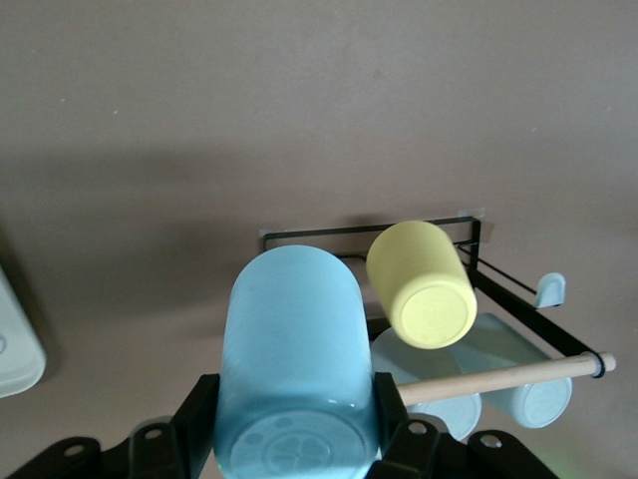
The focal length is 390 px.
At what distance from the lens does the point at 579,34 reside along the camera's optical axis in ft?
1.238

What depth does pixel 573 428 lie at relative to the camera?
57.7cm

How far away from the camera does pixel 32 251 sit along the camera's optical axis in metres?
0.338

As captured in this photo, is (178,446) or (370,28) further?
(370,28)

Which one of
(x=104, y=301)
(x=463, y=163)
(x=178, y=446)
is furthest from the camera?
(x=463, y=163)

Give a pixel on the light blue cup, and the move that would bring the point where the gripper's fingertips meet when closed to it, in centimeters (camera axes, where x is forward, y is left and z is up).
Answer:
[295, 338], offset (-2.7, -0.1, 2.8)

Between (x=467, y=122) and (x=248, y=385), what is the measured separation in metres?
0.351

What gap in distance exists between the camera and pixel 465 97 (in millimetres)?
374

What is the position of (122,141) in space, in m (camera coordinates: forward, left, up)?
(0.324, 0.169, 0.087)

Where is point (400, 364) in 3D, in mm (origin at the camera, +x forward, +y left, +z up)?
(306, -62, -96)

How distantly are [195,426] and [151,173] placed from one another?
266 mm

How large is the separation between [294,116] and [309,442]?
0.287 meters

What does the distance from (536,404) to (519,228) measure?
21.4 cm

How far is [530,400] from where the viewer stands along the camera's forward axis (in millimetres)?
284

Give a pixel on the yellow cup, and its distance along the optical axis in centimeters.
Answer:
(424, 289), 25.0 centimeters

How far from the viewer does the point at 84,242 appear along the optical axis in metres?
0.345

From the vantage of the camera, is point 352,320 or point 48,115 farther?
point 48,115

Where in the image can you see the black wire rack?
(369, 232)

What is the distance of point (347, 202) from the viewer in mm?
384

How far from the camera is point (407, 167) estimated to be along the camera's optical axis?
0.385 m
